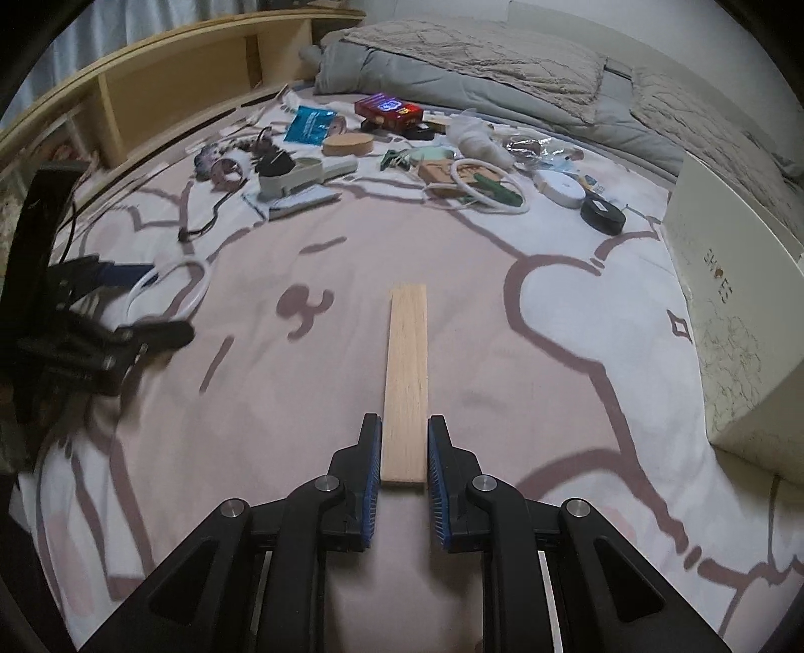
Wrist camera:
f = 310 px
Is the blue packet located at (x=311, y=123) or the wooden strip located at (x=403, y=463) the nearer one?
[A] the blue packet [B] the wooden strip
B
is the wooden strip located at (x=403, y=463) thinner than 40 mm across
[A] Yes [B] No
A
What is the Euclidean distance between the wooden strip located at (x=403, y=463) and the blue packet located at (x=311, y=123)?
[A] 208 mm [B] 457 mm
B
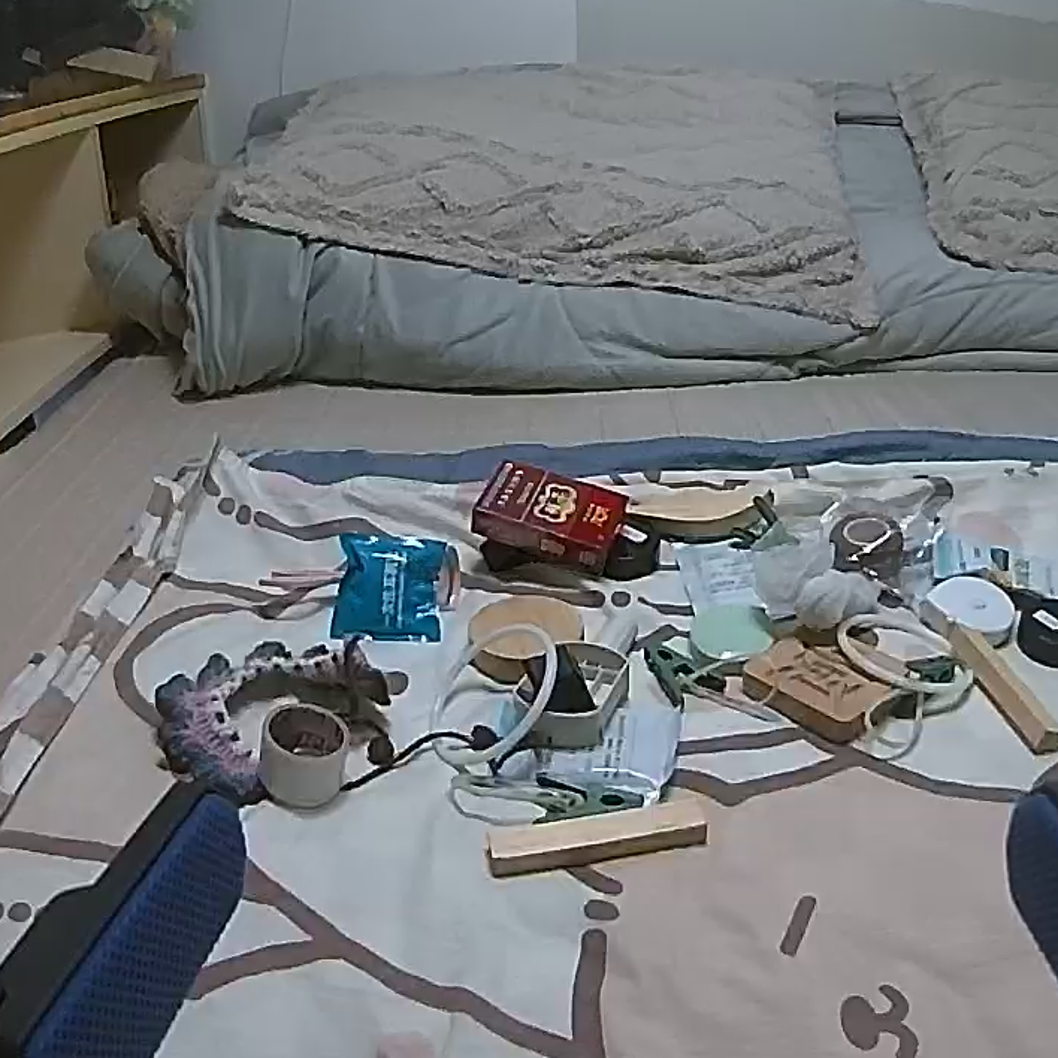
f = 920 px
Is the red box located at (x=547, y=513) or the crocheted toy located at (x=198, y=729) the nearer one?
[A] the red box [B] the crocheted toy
B
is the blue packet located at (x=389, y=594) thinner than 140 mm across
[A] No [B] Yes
B
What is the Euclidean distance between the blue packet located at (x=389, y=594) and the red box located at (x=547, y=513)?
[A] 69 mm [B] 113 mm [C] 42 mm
B
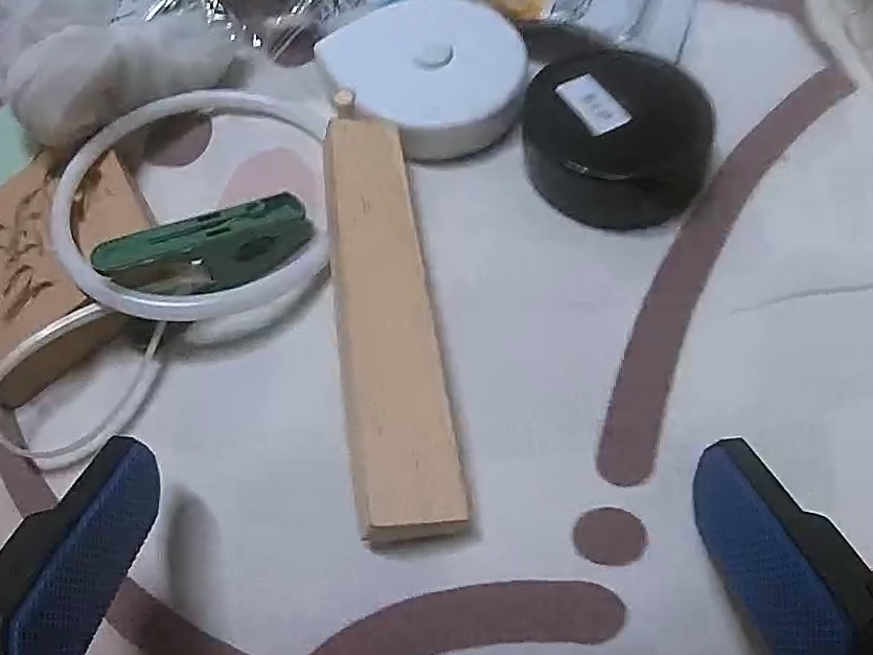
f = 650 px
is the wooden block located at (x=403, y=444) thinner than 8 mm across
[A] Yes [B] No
B
